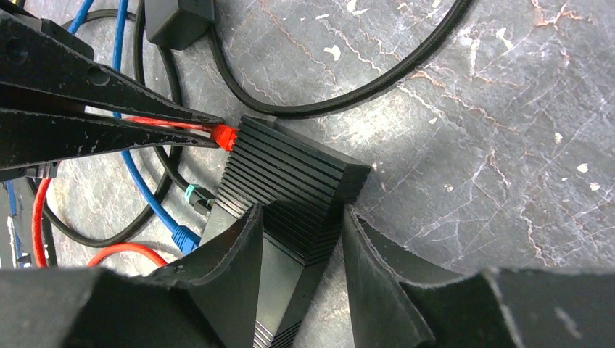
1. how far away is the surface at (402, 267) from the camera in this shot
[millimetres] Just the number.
76
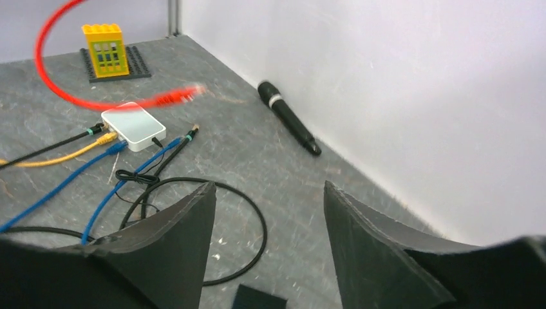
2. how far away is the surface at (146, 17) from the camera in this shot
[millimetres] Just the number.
779
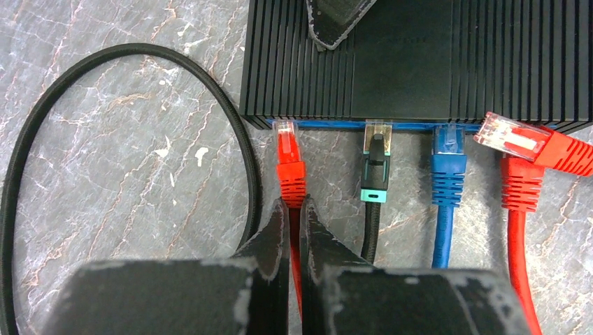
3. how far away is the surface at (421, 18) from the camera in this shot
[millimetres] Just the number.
126
